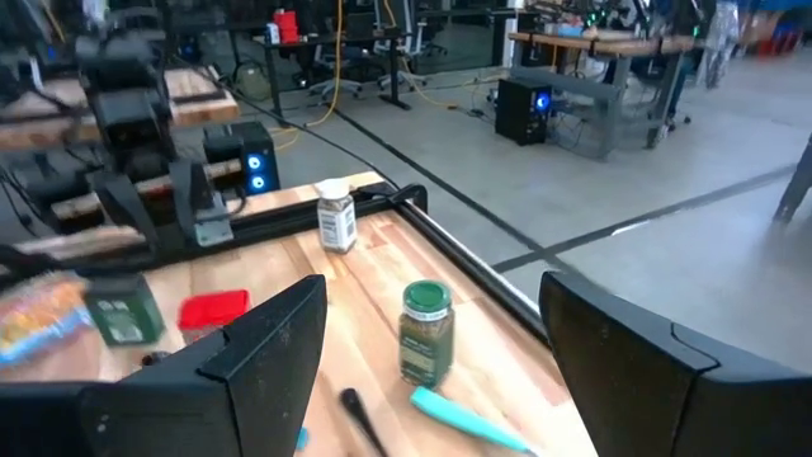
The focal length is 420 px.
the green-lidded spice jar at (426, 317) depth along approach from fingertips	22.4 cm.
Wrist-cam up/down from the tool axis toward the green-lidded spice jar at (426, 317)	Down.
